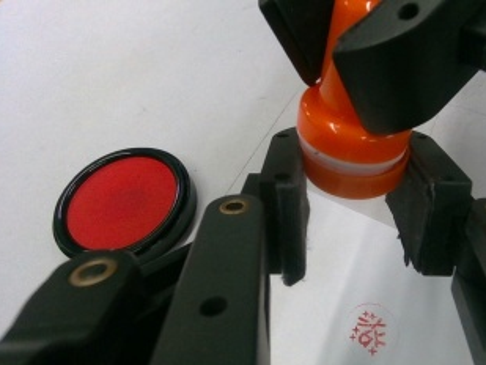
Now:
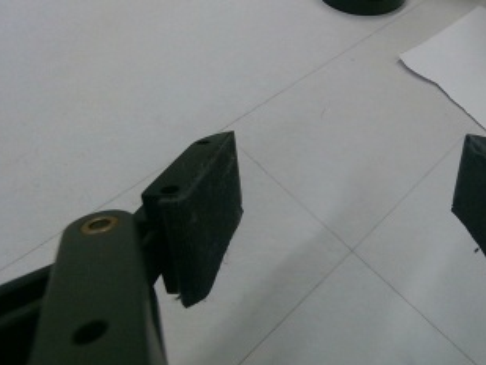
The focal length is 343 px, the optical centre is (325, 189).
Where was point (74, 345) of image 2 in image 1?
on the gripper
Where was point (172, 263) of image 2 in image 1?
on the gripper
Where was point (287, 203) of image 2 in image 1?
out of view
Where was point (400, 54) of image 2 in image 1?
hidden
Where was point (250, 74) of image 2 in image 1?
out of view
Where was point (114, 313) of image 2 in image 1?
on the gripper
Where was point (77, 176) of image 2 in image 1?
out of view
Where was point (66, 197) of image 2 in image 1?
out of view
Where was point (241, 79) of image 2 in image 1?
out of view
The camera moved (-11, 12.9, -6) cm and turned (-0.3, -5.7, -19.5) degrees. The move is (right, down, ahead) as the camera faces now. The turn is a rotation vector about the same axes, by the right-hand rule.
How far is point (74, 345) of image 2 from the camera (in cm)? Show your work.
Match in image 1: it moves with the camera, so can't triangulate
Depth ≈ 4.9 cm
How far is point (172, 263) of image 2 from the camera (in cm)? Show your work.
Match in image 1: it moves with the camera, so can't triangulate
Depth ≈ 7.9 cm
